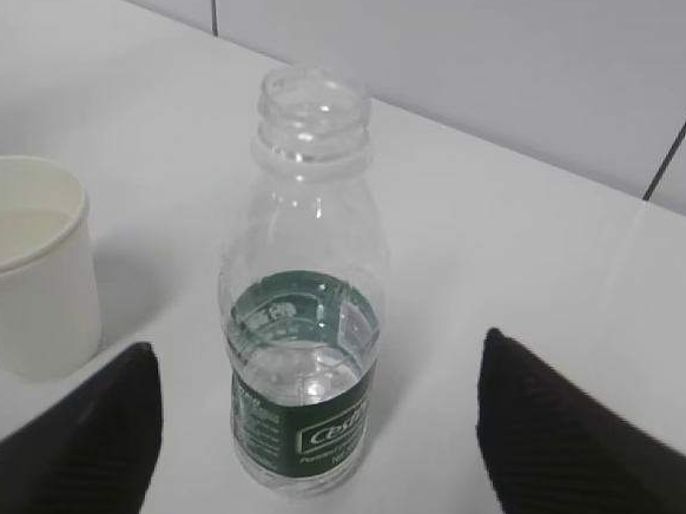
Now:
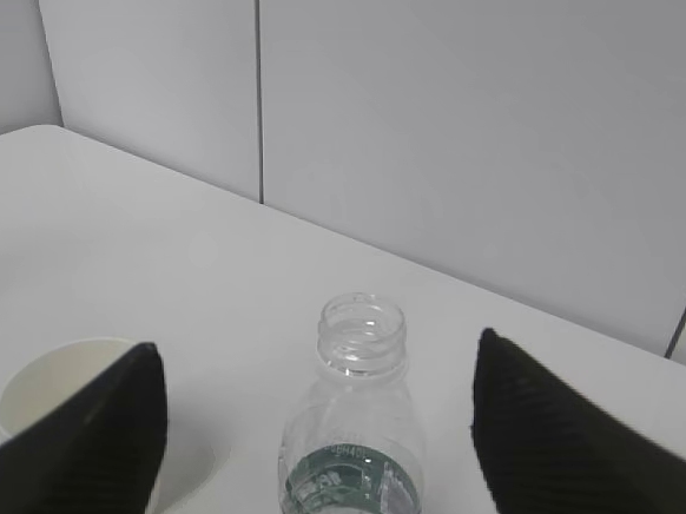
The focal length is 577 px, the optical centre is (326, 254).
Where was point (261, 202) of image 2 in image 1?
[215, 34]
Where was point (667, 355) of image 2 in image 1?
[646, 197]
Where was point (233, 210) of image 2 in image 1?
[184, 44]
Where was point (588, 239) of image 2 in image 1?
[577, 71]
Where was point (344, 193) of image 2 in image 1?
[309, 23]
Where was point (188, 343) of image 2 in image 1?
[132, 183]
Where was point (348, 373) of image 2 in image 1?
[298, 159]
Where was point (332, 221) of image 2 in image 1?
[296, 57]
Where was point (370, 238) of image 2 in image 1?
[338, 77]
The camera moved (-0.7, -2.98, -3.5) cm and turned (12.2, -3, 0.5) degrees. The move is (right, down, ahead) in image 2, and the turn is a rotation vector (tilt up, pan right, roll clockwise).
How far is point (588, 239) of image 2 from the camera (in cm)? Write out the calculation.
Same point in image 1: (577, 71)
Lens distortion: small
Corrected for the turn = (577, 71) rotated by (-12.2, 3, -0.5) degrees = (601, 195)
Disparity in y = 195 - 239 = -44 px
Pixels from centre = 195 - 254 = -59 px
Depth = (focal length * move down - pixels from centre * move ahead) / disparity = (577 * (-2.98) - (-59) * (-3.5)) / (-44) = (-1719.46 - 206.5) / (-44) = -1925.96 / (-44) = 43.8 cm
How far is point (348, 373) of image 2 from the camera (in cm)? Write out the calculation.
Same point in image 1: (298, 159)
Lens distortion: small
Corrected for the turn = (298, 159) rotated by (-12.2, 3, -0.5) degrees = (328, 283)
Disparity in y = 283 - 373 = -90 px
Pixels from centre = 283 - 254 = 29 px
Depth = (focal length * move down - pixels from centre * move ahead) / disparity = (577 * (-2.98) - 29 * (-3.5)) / (-90) = (-1719.46 - (-101.5)) / (-90) = -1617.96 / (-90) = 18.0 cm
